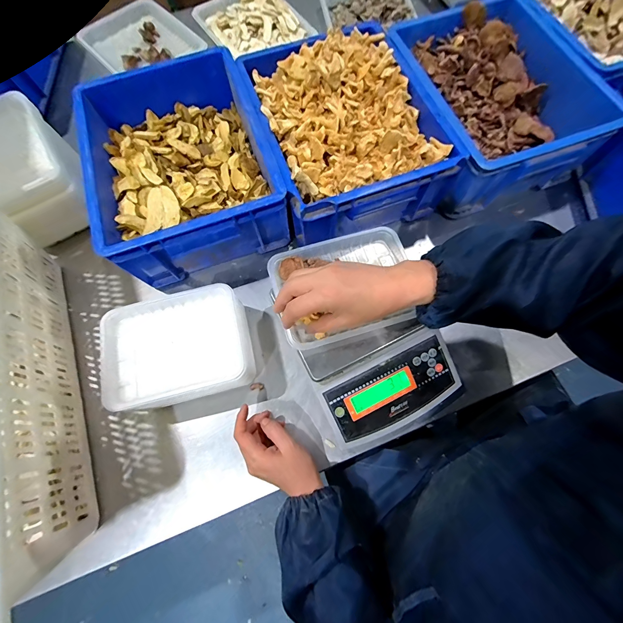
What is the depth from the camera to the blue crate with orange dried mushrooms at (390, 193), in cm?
51.0
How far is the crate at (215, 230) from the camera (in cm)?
50.6
